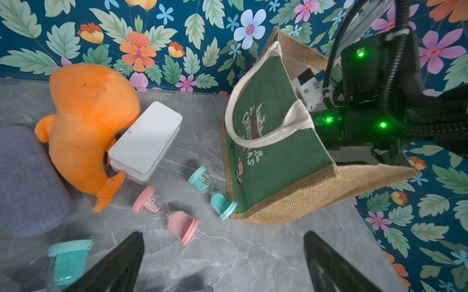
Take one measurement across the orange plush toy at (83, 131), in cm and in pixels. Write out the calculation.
True size ~ 18.2 cm
Endpoints: (72, 185), (99, 65)
Apparent size = sqrt((99 - 72)**2 + (185 - 65)**2) = 123 px
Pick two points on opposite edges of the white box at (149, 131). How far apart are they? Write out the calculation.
True size ~ 13.9 cm
Endpoints: (124, 171), (166, 106)
Apparent size = sqrt((166 - 124)**2 + (171 - 106)**2) = 77 px
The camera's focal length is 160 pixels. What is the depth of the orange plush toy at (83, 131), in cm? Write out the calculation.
Distance = focal length * true size / apparent size = 160 * 18.2 / 123 = 23.7 cm
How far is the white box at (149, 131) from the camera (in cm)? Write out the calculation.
Distance = focal length * true size / apparent size = 160 * 13.9 / 77 = 28.9 cm
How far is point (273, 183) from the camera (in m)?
0.247
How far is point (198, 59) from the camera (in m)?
0.410
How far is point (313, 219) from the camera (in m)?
0.427
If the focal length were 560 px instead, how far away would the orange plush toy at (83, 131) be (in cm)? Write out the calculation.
Distance = focal length * true size / apparent size = 560 * 18.2 / 123 = 82.9 cm
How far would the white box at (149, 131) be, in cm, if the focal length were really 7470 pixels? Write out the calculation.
Distance = focal length * true size / apparent size = 7470 * 13.9 / 77 = 1348.5 cm
